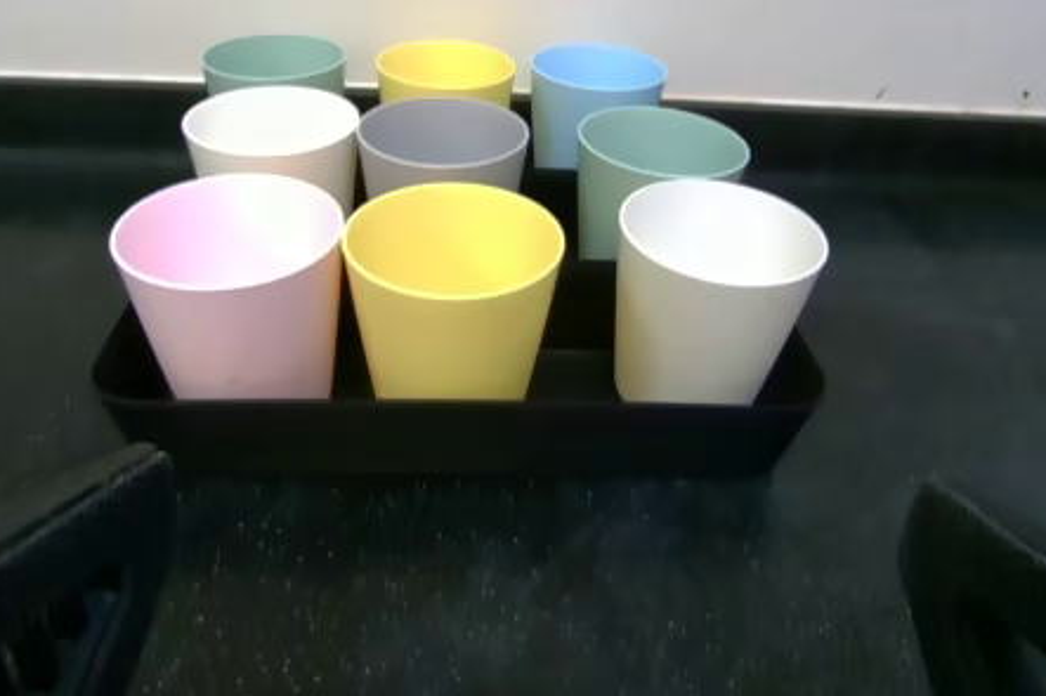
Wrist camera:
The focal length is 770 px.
Input: Does the yellow cup at pixel (452, 244) surpass 40 mm in width?
Output: yes
Input: How much jaw opening does the pink cup at pixel (225, 244) require? I need it in mm. No need to be exact.
Output: 65 mm
Input: What's the straight distance from the shallow black tray at pixel (567, 432) over to the pink cup at pixel (225, 244)? I need it in mm. No need to be exact.
Output: 142 mm
